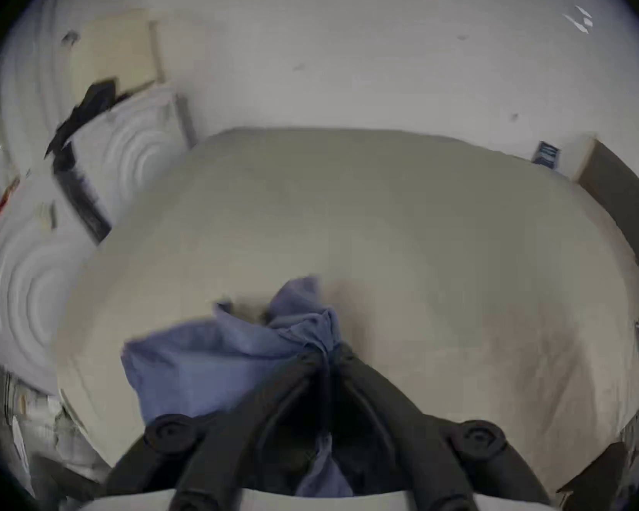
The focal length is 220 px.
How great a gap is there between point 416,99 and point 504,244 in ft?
2.336

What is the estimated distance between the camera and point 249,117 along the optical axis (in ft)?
2.846

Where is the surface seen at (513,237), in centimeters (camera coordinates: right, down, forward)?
(41.6, -3.8, 34.4)

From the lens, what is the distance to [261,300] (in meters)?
0.304

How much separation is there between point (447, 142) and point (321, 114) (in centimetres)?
54.2

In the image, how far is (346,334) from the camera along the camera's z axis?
263 millimetres

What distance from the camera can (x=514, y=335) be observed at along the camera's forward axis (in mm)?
224

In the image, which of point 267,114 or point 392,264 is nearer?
point 392,264

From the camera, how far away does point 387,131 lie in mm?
769

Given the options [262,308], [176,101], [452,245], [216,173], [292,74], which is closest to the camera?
[262,308]

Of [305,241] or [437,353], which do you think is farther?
[305,241]

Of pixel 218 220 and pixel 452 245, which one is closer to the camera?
pixel 452 245

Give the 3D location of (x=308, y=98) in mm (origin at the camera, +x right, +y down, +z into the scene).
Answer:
(-52, -665, 771)

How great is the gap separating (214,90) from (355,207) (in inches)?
37.84

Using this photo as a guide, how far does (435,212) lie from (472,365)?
0.996 ft

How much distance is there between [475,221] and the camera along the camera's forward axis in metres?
0.380

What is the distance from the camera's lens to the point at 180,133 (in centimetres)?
80.3

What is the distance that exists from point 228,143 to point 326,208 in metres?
0.602

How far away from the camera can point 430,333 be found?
0.251 metres

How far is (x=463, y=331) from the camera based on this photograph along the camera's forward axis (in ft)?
0.802

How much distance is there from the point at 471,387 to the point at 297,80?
1.071 metres

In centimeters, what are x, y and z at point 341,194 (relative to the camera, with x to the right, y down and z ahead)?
(4.7, -12.9, 45.1)

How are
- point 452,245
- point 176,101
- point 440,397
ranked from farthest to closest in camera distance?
point 176,101 → point 452,245 → point 440,397
